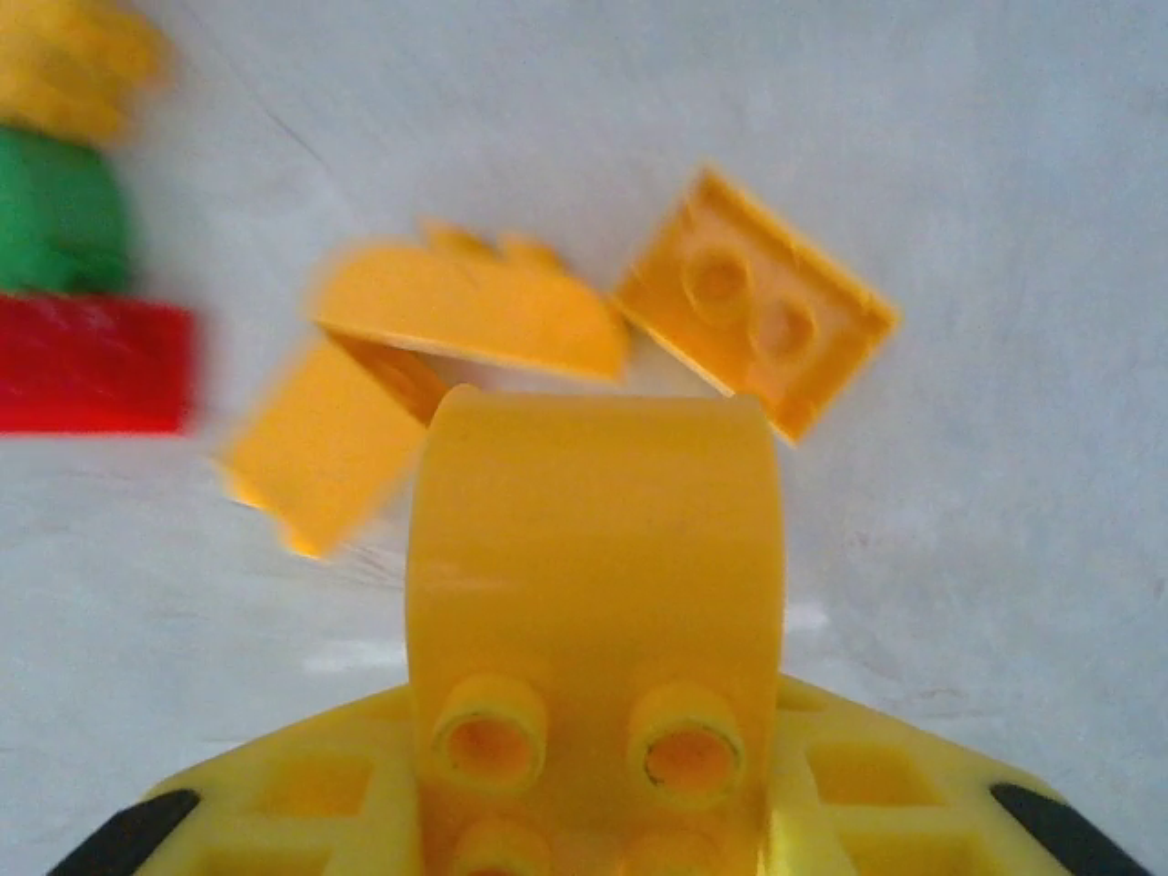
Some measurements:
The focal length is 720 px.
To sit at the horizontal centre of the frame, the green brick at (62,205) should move right.
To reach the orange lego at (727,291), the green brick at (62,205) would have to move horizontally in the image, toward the right.
